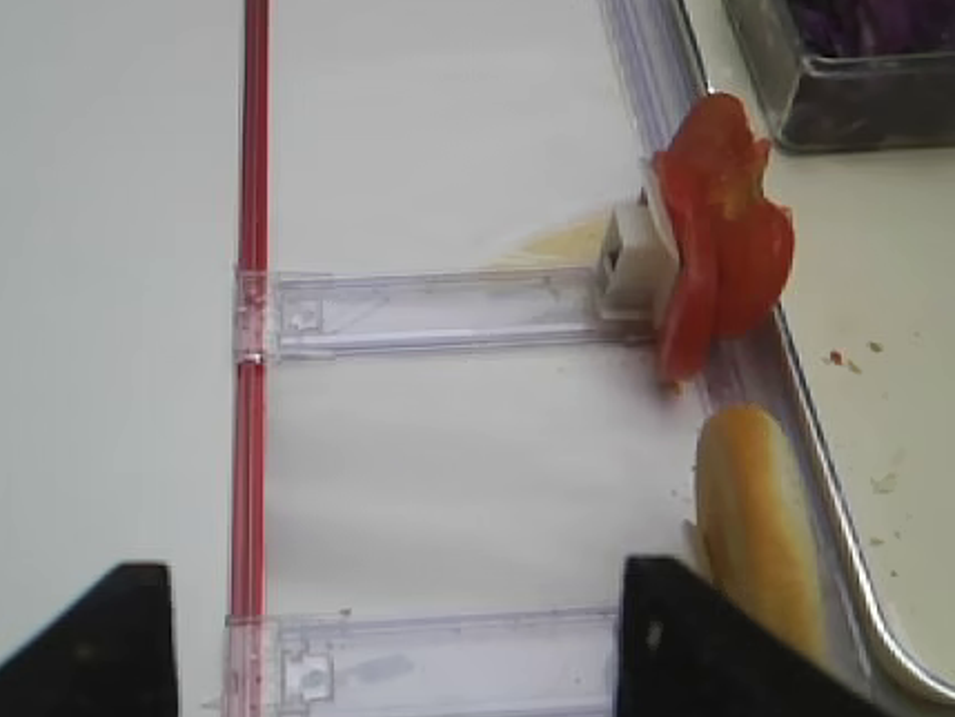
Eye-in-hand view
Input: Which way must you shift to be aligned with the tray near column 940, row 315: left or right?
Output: right
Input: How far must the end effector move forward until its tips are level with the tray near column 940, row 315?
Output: 27.7 cm
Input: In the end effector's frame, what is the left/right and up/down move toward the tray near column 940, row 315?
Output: 20.2 cm right; 5.2 cm down
